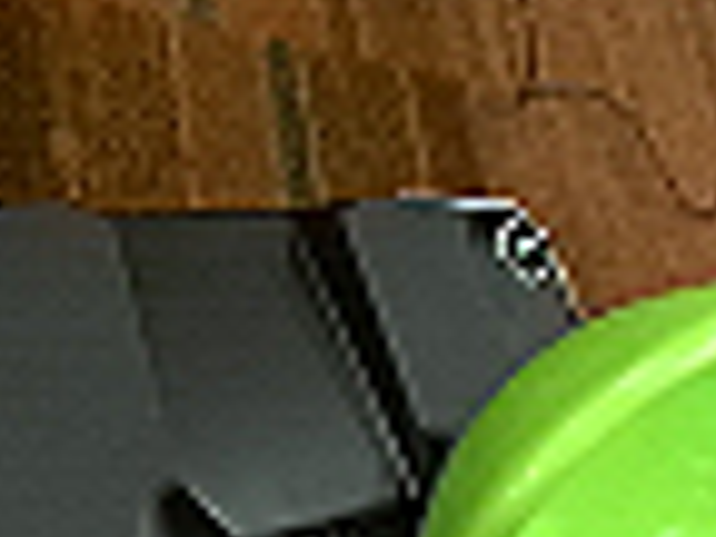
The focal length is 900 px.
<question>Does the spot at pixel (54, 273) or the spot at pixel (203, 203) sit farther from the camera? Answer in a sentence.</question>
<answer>Checking the spot at pixel (54, 273) against the spot at pixel (203, 203), the farther from the camera turns out to be the spot at pixel (203, 203).</answer>
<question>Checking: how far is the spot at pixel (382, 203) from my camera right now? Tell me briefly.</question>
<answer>The depth of the spot at pixel (382, 203) is 725 mm.</answer>
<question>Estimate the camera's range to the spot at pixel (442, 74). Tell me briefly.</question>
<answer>The depth of the spot at pixel (442, 74) is 1309 mm.</answer>
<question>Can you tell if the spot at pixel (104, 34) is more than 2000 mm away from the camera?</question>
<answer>no</answer>
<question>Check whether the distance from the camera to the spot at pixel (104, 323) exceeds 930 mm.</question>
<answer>no</answer>
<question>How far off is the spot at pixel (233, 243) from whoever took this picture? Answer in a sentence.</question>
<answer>The camera sees the spot at pixel (233, 243) at a depth of 681 mm.</answer>
